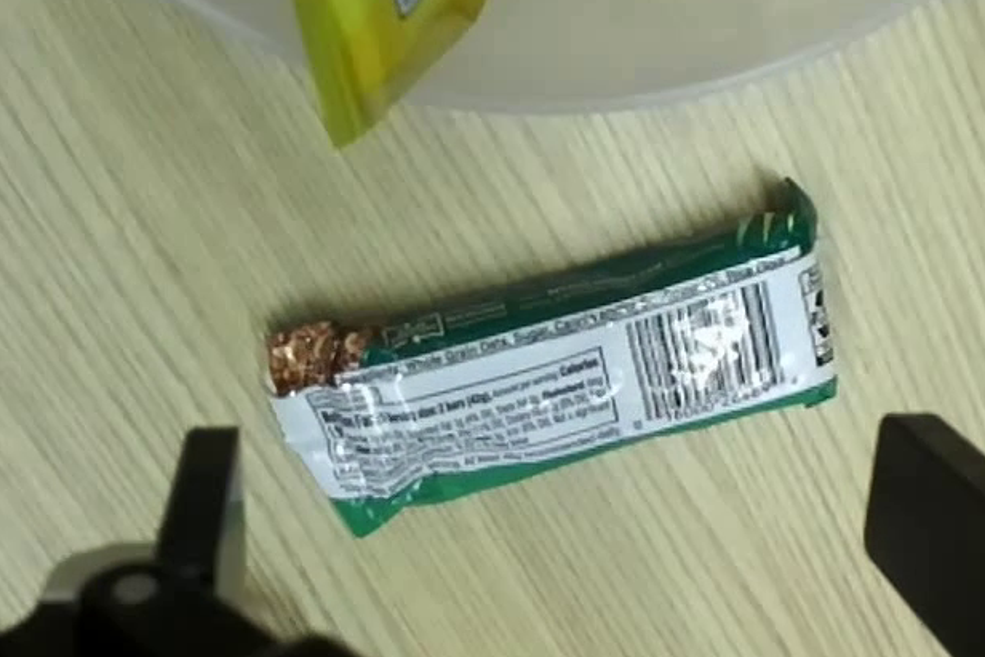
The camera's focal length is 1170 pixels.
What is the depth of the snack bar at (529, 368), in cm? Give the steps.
Physical span ≈ 12.8 cm
Edge pixels: (286, 439), (824, 283)
Apparent span = √((824 - 286)² + (439 - 283)²) = 560 px
Distance = focal length · physical span / apparent span = 1170 · 12.8 / 560 = 26.7 cm
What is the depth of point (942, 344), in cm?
28.2
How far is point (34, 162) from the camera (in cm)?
26.9
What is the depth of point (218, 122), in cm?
26.7
